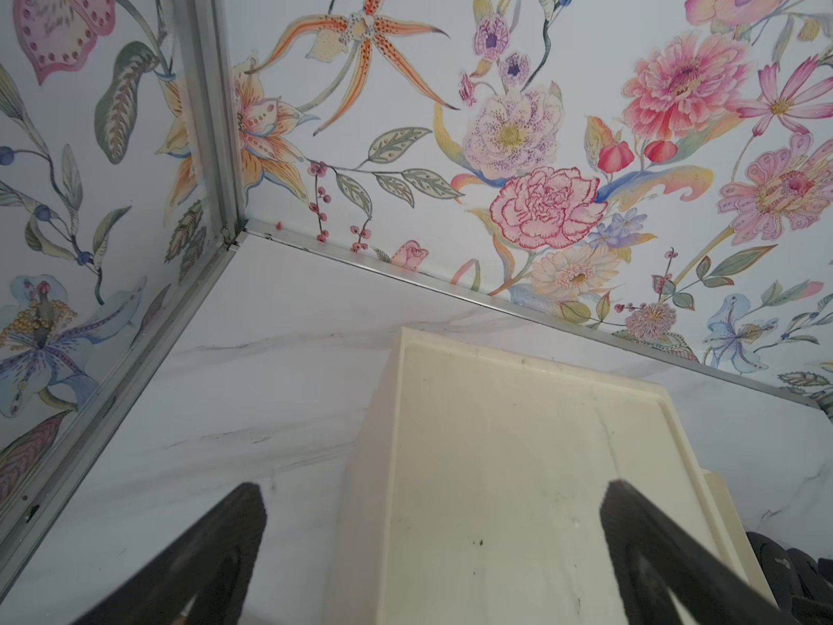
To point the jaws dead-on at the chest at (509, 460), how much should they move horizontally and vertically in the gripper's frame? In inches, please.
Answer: Right 1.5 in; down 2.4 in
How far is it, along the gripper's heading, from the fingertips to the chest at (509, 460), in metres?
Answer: 0.065 m
